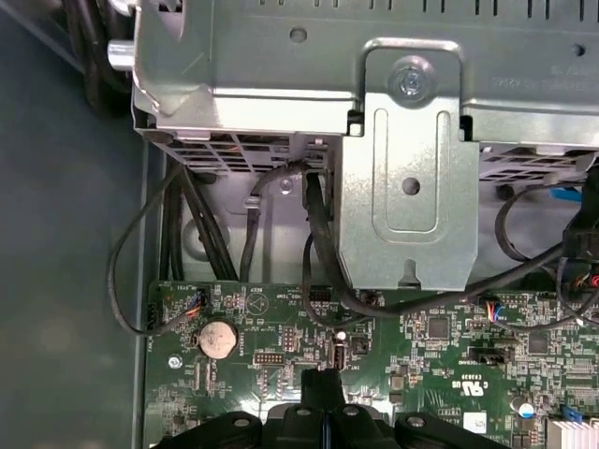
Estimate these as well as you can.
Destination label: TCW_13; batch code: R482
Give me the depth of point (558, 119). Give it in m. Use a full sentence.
Looking through the camera, point (558, 119) is about 0.132 m away.
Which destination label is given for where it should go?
TCW_13
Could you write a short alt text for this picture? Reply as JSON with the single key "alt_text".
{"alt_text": "Looking down into an open computer case with a metal bracket, dark cables and a green circuit board, with a black gripper at the bottom edge"}
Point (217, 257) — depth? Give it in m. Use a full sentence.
The distance from the camera to point (217, 257) is 0.217 m.
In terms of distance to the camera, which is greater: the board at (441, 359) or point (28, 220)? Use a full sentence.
Measured from the camera, the farther of the board at (441, 359) and point (28, 220) is the board at (441, 359).
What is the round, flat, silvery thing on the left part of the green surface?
a coin cell battery
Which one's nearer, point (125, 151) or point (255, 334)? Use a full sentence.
For point (125, 151) versus point (255, 334), closer to the camera is point (125, 151).
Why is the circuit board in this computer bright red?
The circuit board isn't red; it's green.
